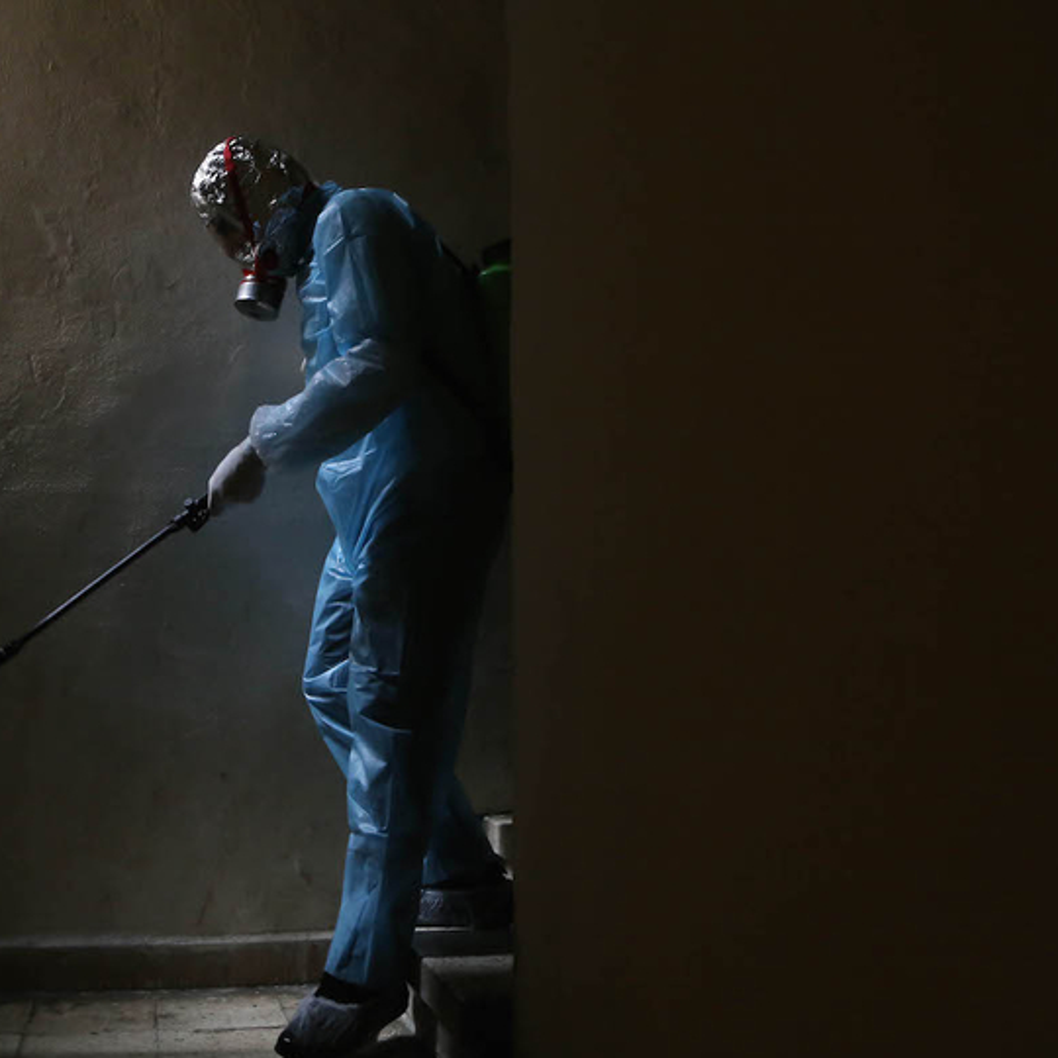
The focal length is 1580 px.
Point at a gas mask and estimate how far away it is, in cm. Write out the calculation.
Position in the image: (257, 218)
Edge pixels: (240, 136), (277, 316)
Size in the image = sqrt((277 - 240)^2 + (316 - 136)^2) = 184 px
Actual size ≈ 34.1 cm
Depth = focal length * actual size / size in the image = 1580 * 34.1 / 184 = 292.8 cm
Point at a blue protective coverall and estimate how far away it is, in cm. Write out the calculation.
Position in the image: (392, 549)
Edge pixels: (381, 191), (398, 984)
Size in the image = sqrt((398 - 381)^2 + (984 - 191)^2) = 793 px
Actual size ≈ 130.9 cm
Depth = focal length * actual size / size in the image = 1580 * 130.9 / 793 = 260.8 cm
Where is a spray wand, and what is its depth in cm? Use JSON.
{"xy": [165, 531], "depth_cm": 299.0}
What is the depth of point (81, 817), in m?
3.112
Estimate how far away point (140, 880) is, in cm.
310.8
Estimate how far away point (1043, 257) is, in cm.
120.0
